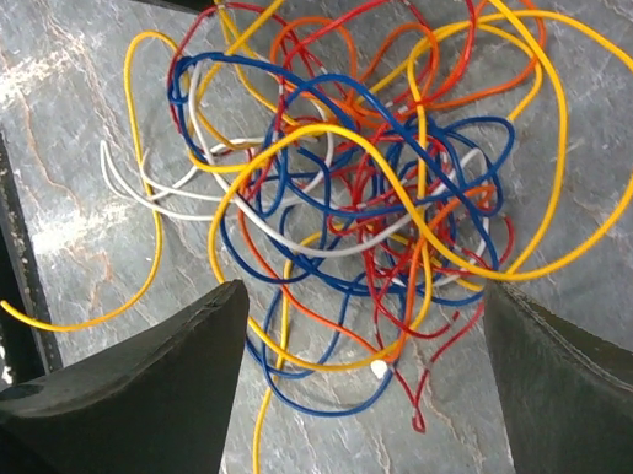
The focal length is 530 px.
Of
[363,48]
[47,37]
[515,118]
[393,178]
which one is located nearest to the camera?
[393,178]

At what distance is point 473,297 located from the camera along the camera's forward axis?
17.9 centimetres

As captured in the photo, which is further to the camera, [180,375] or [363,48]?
[363,48]

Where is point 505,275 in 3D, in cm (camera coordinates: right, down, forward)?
(5.6, 1.1, 15.3)

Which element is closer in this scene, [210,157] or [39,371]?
[210,157]

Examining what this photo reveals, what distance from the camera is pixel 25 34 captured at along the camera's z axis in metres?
0.261

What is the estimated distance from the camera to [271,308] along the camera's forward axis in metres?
0.213

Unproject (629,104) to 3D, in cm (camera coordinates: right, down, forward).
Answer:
(10.1, -4.3, 16.1)

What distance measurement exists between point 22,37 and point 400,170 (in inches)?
7.72

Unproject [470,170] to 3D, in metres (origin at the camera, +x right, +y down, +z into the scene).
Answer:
(0.054, -0.023, 0.181)

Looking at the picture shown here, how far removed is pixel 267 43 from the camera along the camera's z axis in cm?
21.0

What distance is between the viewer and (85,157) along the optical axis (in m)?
0.250

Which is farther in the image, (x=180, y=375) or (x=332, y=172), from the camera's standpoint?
(x=332, y=172)

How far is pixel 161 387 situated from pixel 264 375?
12.7cm

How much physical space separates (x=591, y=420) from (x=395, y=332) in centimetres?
12.1

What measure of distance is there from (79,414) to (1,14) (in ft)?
0.869

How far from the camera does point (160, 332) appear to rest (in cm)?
10.8

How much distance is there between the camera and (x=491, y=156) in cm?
17.9

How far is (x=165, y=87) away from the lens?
0.757ft

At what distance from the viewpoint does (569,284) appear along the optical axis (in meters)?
0.171

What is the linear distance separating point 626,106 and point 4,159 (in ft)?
0.895

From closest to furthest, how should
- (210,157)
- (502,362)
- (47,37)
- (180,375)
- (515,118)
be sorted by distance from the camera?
(180,375) → (502,362) → (515,118) → (210,157) → (47,37)

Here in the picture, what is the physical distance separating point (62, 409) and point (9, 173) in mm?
239
